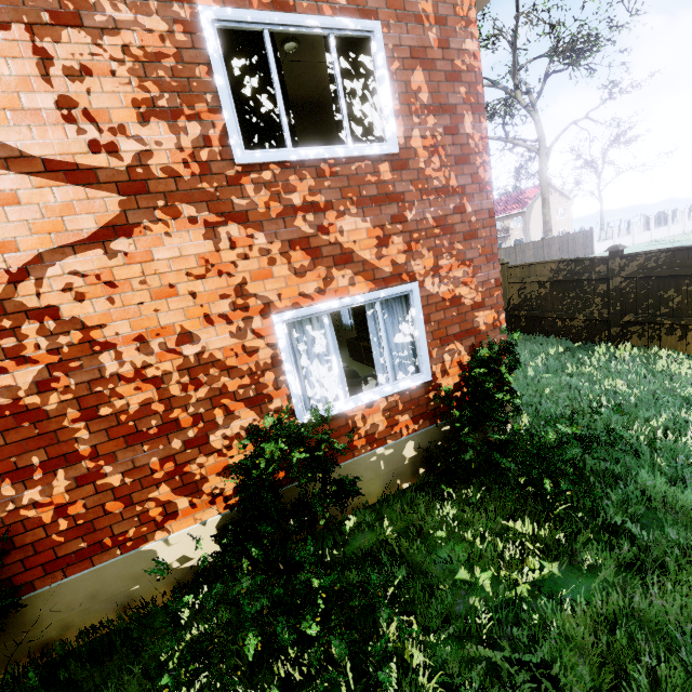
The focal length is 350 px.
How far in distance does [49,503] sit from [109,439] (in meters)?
0.77

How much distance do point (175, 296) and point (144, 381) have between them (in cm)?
92

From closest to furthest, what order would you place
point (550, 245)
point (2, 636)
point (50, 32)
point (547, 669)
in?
point (547, 669) → point (50, 32) → point (2, 636) → point (550, 245)

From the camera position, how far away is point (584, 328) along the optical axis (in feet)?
29.8

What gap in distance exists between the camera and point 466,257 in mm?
4941

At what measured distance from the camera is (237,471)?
129 inches

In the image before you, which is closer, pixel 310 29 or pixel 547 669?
pixel 547 669

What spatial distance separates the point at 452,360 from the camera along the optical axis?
5.08 meters

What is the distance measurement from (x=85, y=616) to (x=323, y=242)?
15.5ft

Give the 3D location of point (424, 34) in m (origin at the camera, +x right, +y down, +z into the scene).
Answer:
(0.96, -3.83, 4.25)

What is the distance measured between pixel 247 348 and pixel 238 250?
1074mm

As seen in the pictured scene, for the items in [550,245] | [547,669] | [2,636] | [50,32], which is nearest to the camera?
[547,669]

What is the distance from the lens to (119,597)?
12.1ft

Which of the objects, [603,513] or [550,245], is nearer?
[603,513]

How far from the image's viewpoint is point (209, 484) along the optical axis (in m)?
3.92

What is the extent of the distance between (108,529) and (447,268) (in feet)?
16.5

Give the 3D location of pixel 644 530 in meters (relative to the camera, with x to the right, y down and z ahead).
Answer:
(2.93, 1.81, 3.40)

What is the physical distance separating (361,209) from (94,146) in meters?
2.70

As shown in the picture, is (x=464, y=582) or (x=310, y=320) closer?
(x=464, y=582)

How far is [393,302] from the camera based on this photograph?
4.73 metres

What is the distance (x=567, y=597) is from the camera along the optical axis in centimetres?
312

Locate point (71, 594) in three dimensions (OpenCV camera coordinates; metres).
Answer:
(-2.78, 2.52, 3.51)

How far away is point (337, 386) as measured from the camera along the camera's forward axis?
4406mm
